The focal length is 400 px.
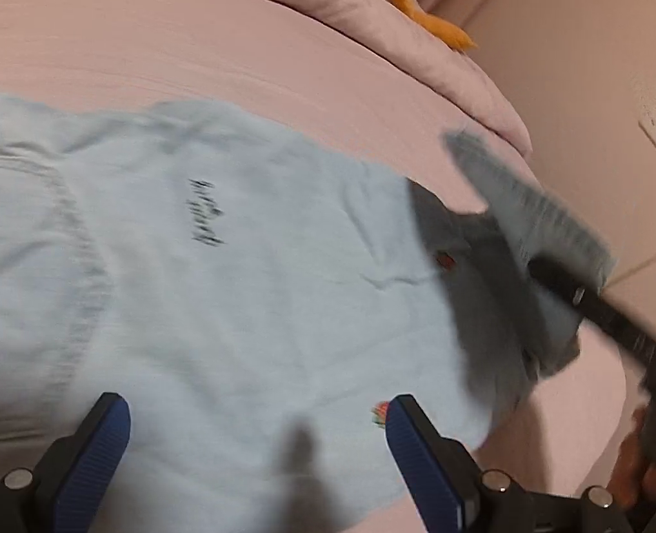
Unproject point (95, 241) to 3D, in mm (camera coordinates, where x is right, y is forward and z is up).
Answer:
(-84, 126, 10)

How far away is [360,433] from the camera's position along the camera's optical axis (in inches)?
6.15

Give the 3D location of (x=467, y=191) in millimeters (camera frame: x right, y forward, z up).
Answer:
(163, 430, 86)

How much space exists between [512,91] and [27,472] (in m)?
1.628

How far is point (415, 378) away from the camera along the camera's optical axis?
0.644 ft

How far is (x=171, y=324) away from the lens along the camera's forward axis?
0.426 ft

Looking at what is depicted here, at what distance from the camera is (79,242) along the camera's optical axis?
12.0 cm

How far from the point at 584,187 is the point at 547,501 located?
133.9 centimetres

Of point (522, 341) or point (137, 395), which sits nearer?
point (137, 395)

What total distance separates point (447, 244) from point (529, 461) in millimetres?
174

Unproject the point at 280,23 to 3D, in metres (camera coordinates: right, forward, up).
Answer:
(-0.046, 0.412, 0.296)

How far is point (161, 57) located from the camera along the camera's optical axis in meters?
0.234

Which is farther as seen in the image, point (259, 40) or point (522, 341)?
point (259, 40)

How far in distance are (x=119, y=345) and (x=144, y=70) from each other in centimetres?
19.1

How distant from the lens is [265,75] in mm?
302

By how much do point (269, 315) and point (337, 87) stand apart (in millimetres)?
300

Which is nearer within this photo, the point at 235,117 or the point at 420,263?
the point at 235,117

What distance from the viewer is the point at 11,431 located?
0.076 m

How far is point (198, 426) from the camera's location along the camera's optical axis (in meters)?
0.115

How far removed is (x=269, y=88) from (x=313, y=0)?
30.9 cm

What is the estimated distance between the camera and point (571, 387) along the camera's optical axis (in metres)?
0.360

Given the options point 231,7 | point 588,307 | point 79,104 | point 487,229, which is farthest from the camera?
point 231,7

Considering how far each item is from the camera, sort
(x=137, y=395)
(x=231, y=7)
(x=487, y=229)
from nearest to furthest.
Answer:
(x=137, y=395), (x=487, y=229), (x=231, y=7)
